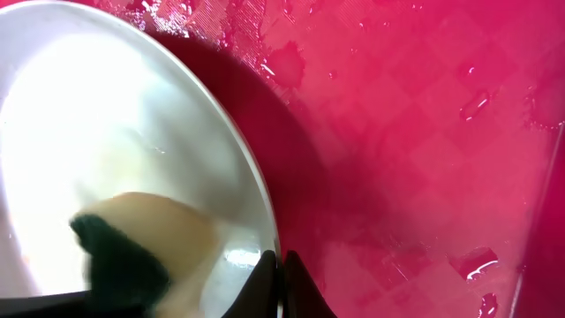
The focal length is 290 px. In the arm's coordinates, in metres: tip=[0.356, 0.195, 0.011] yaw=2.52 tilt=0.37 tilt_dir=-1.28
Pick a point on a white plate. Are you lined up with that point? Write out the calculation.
White plate: pixel (115, 115)
Going straight down, the gripper lands at: (292, 239)
Error right in the picture ~ -0.078 m
Error up in the picture ~ 0.047 m
Picture right, in the arm's axes = (cos(yaw), sin(yaw)) = (cos(2.52), sin(2.52)) = (-0.813, 0.582)
Picture up, in the arm's axes = (-sin(yaw), cos(yaw)) = (-0.582, -0.813)
Move = error right * picture right + error up * picture up = -0.078 * (-0.813, 0.582) + 0.047 * (-0.582, -0.813) = (0.036, -0.084) m
New position = tip + move = (0.356, 0.195) + (0.036, -0.084) = (0.392, 0.111) m
Distance to move = sqrt(0.036**2 + (-0.084)**2) = 0.091 m
Lined up (within 0.02 m)? 0.091 >= 0.02, so no
